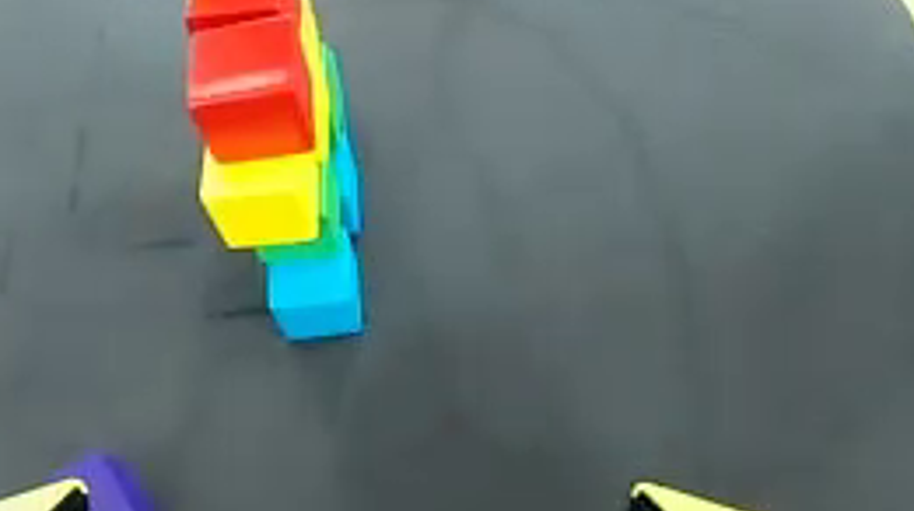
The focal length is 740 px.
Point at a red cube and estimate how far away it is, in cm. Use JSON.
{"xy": [246, 68], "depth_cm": 20.1}
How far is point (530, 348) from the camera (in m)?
0.271
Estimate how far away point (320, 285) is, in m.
0.262
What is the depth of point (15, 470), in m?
0.271
